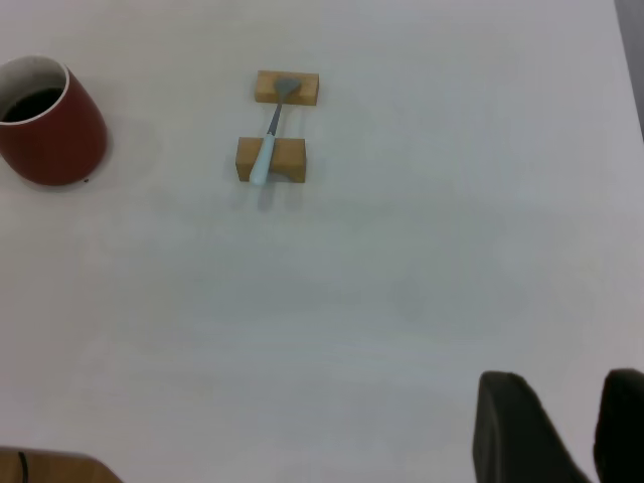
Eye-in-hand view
<question>am i right that the spot at x=461, y=83 is further from camera than the spot at x=118, y=310
Write 1 for yes and 0 for no.</question>
<answer>1</answer>
<question>Work out how far the cup seen at x=51, y=137 is from the camera's viewpoint.</question>
<answer>51.7 cm</answer>
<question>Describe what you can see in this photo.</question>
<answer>A pale, smooth tabletop holds a dark red cup-like container at the upper left and two small brown wooden blocks near the top. A thin utensil with a light blue handle and a grey end rests across the blocks. Dark gripper fingers show at the bottom right, and part of a brown wooden object shows at the bottom left.</answer>
<question>Does the camera see the spot at x=312, y=96 from a shorter distance than the spot at x=525, y=468? Write 1 for yes and 0 for no.</question>
<answer>0</answer>
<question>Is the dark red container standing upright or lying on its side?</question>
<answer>The dark red container is standing upright.</answer>
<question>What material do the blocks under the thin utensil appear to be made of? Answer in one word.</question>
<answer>Wood</answer>
